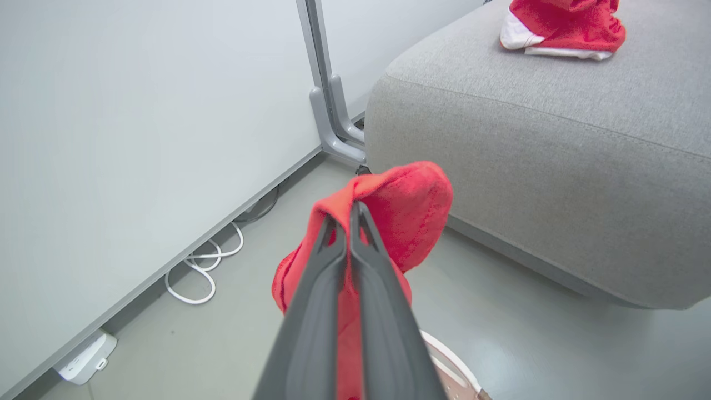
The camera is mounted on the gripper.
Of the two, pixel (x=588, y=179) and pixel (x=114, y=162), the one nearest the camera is pixel (x=588, y=179).
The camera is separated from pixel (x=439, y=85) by 16.2 in.
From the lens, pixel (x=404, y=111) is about 17.7 in away.
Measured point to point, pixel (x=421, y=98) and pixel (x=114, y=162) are 19.7 in apart.
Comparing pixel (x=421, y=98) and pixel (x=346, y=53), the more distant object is pixel (x=346, y=53).
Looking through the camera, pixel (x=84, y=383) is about 18.8 in away.
